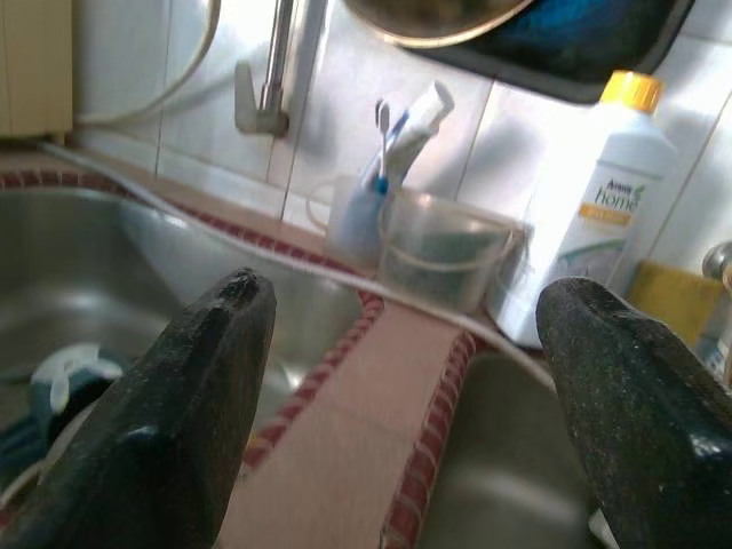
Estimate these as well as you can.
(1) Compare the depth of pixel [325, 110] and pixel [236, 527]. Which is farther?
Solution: Pixel [325, 110]
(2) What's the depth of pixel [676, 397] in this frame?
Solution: 6.1 centimeters
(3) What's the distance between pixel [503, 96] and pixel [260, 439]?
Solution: 38.0 centimeters
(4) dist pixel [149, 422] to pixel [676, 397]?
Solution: 6.8 centimeters
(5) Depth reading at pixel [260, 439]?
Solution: 23.0 centimeters
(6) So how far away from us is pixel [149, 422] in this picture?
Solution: 5.6 centimeters
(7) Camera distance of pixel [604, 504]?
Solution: 7.4 centimeters
